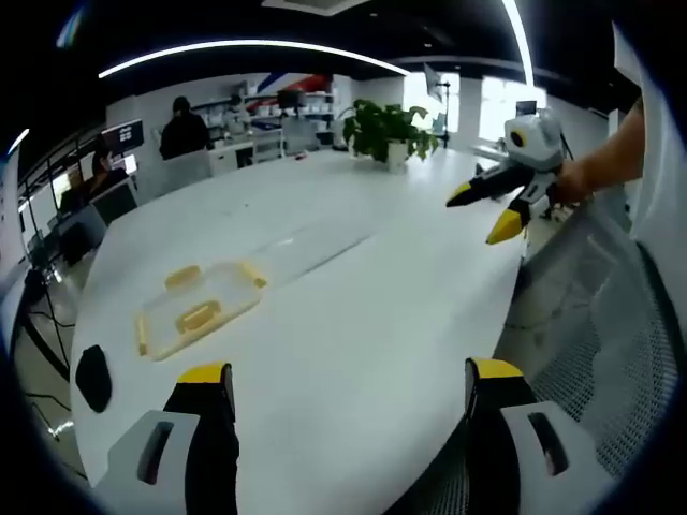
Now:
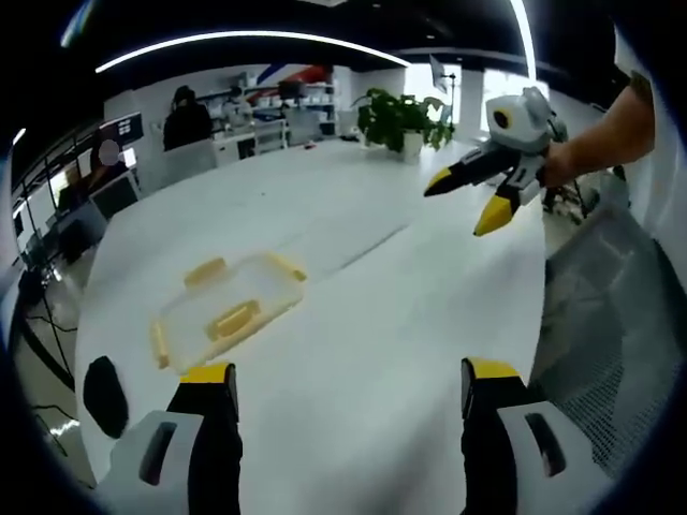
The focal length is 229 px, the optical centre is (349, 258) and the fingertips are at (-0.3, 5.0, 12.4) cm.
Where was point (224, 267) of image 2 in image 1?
[199, 273]
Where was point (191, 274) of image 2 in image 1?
[171, 277]
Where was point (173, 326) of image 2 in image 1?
[153, 321]
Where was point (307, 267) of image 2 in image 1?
[270, 274]
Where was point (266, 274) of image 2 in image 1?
[233, 280]
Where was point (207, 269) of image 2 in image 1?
[185, 274]
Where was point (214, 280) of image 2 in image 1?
[191, 283]
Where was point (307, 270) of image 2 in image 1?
[268, 278]
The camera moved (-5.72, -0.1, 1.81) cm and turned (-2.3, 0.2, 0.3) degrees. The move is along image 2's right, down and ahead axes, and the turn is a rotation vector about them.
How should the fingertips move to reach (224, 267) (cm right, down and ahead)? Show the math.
In image 1: (199, 273)
Lens distortion: too large to triangulate
Depth ~ 25.5 cm
Right of the camera ~ -15.5 cm
Down from the camera ~ 1.2 cm
Offset = (right, down, depth) - fingertips = (-15.5, 1.2, 25.5) - (-0.3, 5.0, 12.4) = (-15.2, -3.8, 13.1) cm
Between the fingers? no
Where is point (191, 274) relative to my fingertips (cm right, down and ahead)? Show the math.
In image 1: (171, 277)
Lens distortion: too large to triangulate
Depth ~ 22.3 cm
Right of the camera ~ -18.7 cm
Down from the camera ~ 1.9 cm
Offset = (right, down, depth) - fingertips = (-18.7, 1.9, 22.3) - (-0.3, 5.0, 12.4) = (-18.4, -3.1, 9.9) cm
Between the fingers? no
